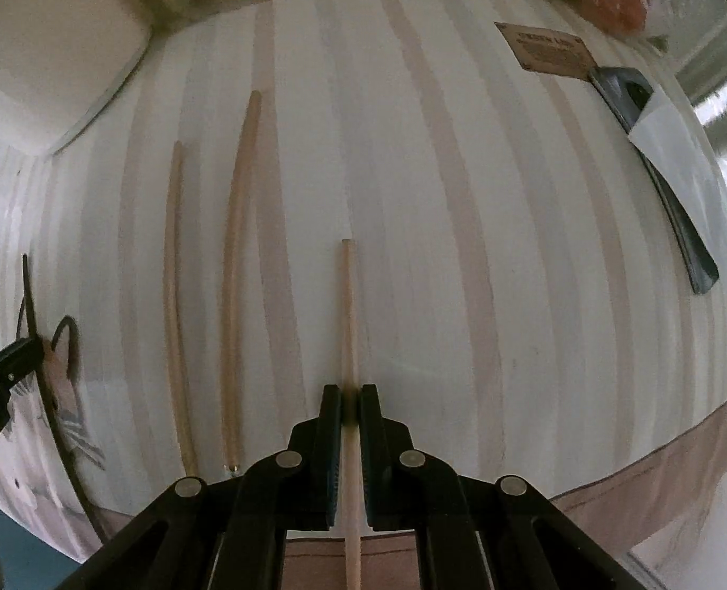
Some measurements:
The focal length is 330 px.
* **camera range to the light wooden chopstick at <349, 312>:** 0.149 m
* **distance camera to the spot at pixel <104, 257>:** 0.161 m
